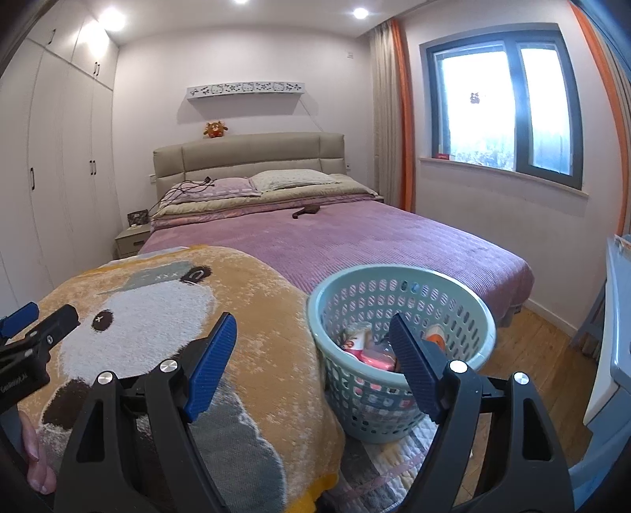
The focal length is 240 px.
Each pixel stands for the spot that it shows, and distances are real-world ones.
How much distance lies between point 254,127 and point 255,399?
96.98 inches

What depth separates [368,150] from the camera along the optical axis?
2634mm

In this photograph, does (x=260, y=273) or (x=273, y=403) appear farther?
(x=260, y=273)

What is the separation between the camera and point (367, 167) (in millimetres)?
2700

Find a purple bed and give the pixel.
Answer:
(354,236)

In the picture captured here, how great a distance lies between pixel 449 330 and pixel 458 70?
2.389 m

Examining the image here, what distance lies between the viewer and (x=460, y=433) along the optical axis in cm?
4.4

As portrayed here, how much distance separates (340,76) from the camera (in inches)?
87.03

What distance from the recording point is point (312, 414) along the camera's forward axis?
17.7cm

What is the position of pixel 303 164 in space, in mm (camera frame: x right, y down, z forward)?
(-115, -893, 2244)

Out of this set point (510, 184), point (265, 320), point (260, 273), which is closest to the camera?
point (265, 320)

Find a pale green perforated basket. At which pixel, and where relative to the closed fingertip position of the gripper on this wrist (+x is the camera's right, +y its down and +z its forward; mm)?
[478, 315], offset (243, 52, 165)

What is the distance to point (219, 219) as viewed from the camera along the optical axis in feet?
4.997

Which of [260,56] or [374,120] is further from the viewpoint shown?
[374,120]

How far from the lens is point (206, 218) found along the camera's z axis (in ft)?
4.876

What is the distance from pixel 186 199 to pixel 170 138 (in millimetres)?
944

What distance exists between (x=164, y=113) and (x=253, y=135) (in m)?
0.970

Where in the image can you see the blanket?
(157, 300)

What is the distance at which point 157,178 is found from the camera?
1.783m

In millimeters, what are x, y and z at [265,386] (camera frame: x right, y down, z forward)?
(-44, 114, 188)
